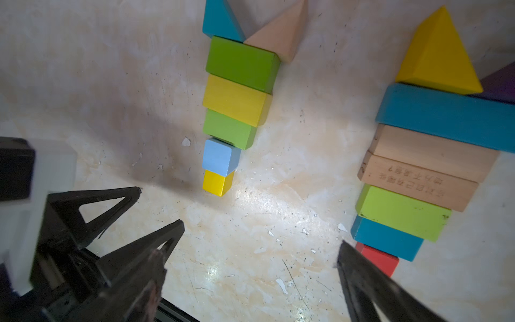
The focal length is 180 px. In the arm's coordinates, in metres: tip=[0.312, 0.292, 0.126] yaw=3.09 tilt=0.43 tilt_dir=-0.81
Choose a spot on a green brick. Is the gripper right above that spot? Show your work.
Green brick: at (240, 63)
Going straight down, the gripper lands at: (284, 186)
Gap right in the picture ≈ -0.038 m
Gap up in the picture ≈ 0.113 m
Picture right, in the arm's axes = (cos(yaw), sin(yaw)) = (cos(3.09), sin(3.09)) = (-0.999, 0.052)
Picture up, in the arm's axes = (-sin(yaw), cos(yaw)) = (-0.052, -0.999)
Move = gap right × picture right + gap up × picture up = -0.038 × (-0.999, 0.052) + 0.113 × (-0.052, -0.999) = (0.032, -0.115) m
New position = tip + move = (0.312, 0.292) + (0.032, -0.115) = (0.344, 0.177) m
Distance to move = √(0.032² + (-0.115)²) = 0.119 m
Lined up (within 0.02 m)? 0.119 ≥ 0.02, so no
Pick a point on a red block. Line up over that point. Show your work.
Red block: at (385, 260)
Going straight down, the gripper lands at: (284, 186)
Gap right in the picture ≈ 0.097 m
Gap up in the picture ≈ -0.053 m
Picture right, in the arm's axes = (cos(yaw), sin(yaw)) = (cos(3.09), sin(3.09)) = (-0.999, 0.052)
Picture up, in the arm's axes = (-sin(yaw), cos(yaw)) = (-0.052, -0.999)
Move = gap right × picture right + gap up × picture up = 0.097 × (-0.999, 0.052) + (-0.053) × (-0.052, -0.999) = (-0.094, 0.058) m
New position = tip + move = (0.312, 0.292) + (-0.094, 0.058) = (0.218, 0.350) m
Distance to move = √((-0.094)² + 0.058²) = 0.110 m
Already lined up (within 0.02 m)? 0.110 ≥ 0.02, so no
